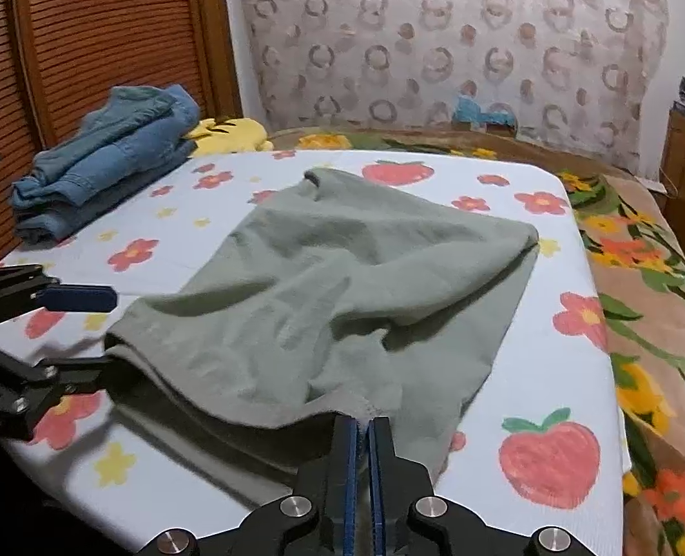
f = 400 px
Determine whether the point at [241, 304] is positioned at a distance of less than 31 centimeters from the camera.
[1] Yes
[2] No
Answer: [1] Yes
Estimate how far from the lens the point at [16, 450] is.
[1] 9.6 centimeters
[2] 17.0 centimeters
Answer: [2] 17.0 centimeters
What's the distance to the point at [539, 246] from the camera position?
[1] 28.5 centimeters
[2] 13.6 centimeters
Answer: [1] 28.5 centimeters
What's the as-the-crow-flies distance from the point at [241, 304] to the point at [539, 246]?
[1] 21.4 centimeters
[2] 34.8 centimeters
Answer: [1] 21.4 centimeters
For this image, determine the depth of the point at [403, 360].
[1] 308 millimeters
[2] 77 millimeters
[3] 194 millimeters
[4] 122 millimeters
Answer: [3] 194 millimeters
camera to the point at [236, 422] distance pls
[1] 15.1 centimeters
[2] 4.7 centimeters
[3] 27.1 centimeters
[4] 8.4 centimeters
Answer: [1] 15.1 centimeters
